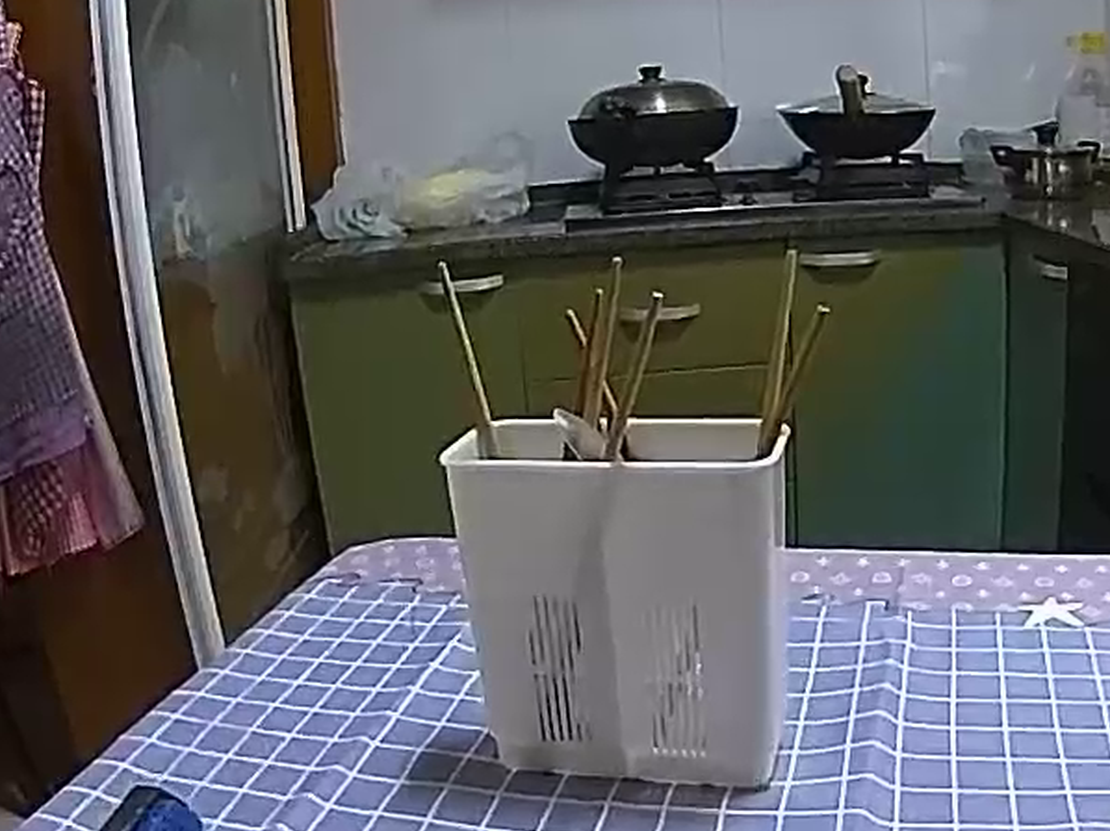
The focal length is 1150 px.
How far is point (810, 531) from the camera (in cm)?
212.8
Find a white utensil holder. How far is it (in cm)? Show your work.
Position in the image: (630, 590)
Edges: (468, 603), (786, 603)
Apparent size = 786 - 468 = 318 px
Actual size ≈ 14.1 cm
Depth = focal length * actual size / apparent size = 1150 * 14.1 / 318 = 51.0 cm
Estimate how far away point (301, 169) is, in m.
2.100
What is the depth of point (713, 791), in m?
0.512
